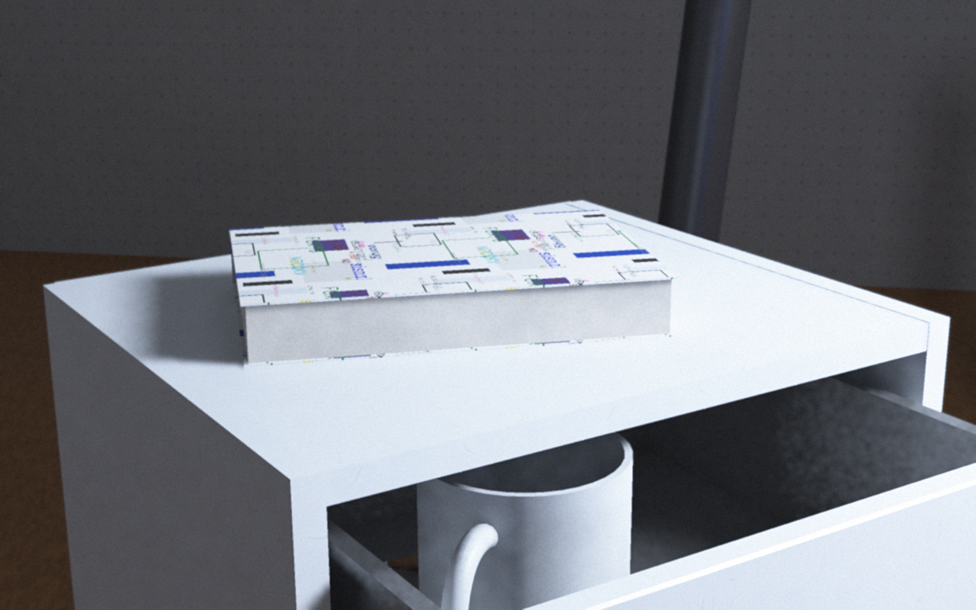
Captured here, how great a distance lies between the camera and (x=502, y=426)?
0.54 m

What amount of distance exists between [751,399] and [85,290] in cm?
32.9

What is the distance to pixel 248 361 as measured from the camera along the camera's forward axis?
0.61m

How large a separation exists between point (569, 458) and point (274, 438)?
148 mm

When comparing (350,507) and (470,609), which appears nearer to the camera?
(470,609)

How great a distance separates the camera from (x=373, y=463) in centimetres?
51.3

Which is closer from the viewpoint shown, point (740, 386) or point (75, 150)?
point (740, 386)

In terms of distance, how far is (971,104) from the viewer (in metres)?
4.31

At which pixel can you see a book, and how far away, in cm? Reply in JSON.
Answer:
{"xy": [443, 287], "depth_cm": 61.8}

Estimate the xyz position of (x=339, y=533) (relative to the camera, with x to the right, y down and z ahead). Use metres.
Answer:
(-0.053, 0.082, 0.536)

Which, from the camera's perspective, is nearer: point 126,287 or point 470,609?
point 470,609

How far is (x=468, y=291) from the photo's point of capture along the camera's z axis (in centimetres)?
61.4

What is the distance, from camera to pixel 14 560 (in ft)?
9.21

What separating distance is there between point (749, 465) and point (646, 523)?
0.204ft

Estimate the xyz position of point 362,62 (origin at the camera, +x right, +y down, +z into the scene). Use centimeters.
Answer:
(-38.6, -74.8, 458.2)

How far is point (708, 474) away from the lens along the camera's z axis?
778 millimetres

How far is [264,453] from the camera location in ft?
1.70

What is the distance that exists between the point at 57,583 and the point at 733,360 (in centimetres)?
233.7
